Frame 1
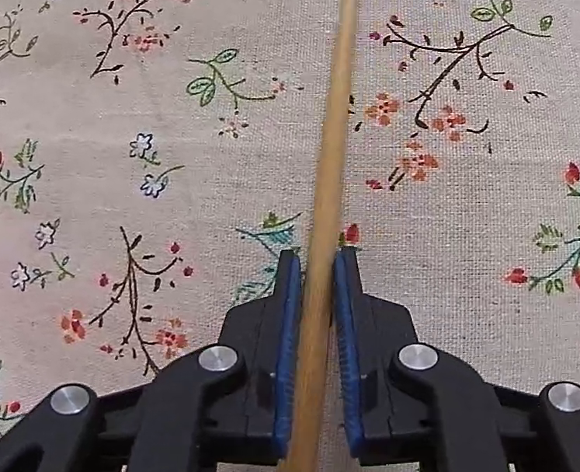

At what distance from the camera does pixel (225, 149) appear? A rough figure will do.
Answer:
14 centimeters
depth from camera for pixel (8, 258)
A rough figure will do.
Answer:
15 centimeters
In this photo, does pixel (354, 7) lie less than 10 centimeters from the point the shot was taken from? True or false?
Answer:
false
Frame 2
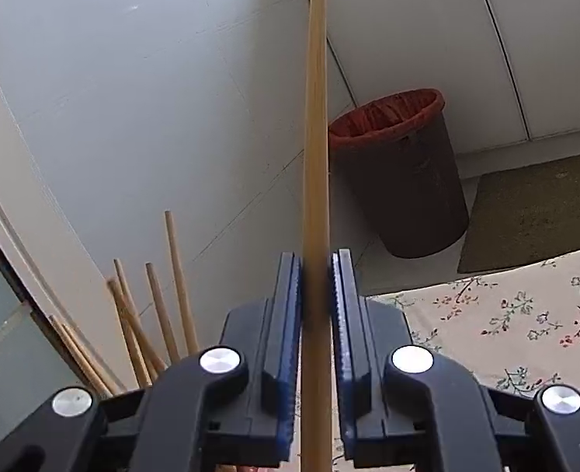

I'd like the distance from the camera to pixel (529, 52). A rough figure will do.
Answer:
88 centimeters
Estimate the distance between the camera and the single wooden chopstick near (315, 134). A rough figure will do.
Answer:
13 centimeters
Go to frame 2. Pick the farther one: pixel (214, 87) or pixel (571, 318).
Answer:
pixel (214, 87)
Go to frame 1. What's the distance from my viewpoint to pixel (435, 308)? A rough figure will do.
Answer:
12 centimeters
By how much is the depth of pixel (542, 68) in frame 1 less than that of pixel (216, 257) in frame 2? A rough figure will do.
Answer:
63 centimeters
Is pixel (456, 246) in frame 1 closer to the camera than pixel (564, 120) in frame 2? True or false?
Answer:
true
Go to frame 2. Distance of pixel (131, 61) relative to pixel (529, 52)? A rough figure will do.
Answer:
80 centimeters
